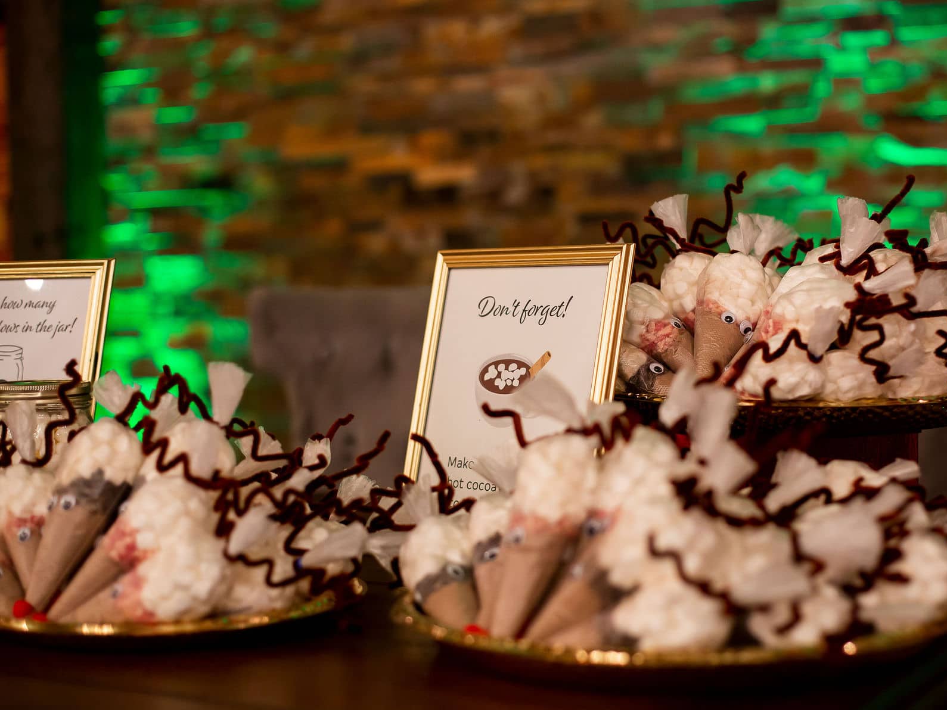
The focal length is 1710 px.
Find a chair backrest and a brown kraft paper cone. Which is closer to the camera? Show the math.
Chair backrest: at (343, 361), depth ≈ 205.5 cm
Brown kraft paper cone: at (70, 538), depth ≈ 95.0 cm
Compare the depths: 95.0 < 205.5
Answer: brown kraft paper cone
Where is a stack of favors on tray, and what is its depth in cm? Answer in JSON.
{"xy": [692, 535], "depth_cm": 82.8}
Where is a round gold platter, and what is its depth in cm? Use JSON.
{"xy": [669, 663], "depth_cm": 83.1}
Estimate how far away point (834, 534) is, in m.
0.842
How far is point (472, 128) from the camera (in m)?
2.762
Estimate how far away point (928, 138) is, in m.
2.358
